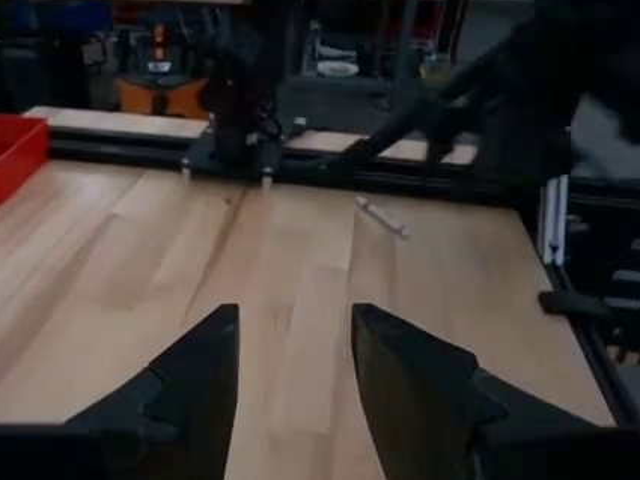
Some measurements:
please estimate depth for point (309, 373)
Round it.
38 centimeters

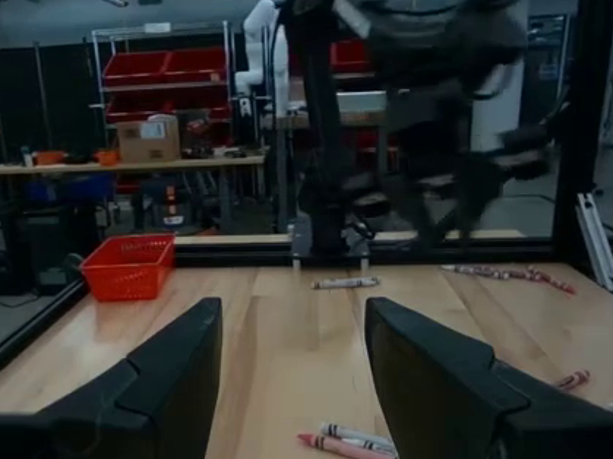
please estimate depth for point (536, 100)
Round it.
448 centimeters

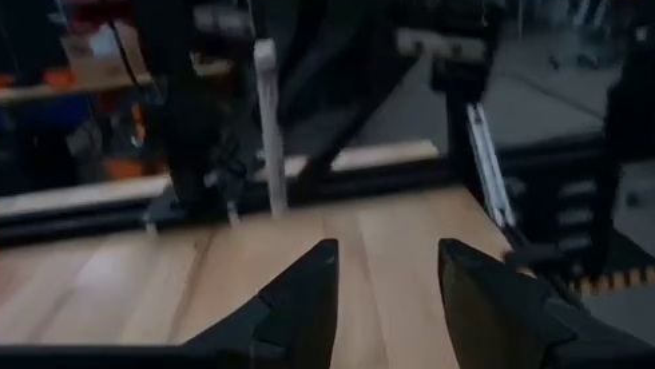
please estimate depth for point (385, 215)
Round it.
53 centimeters

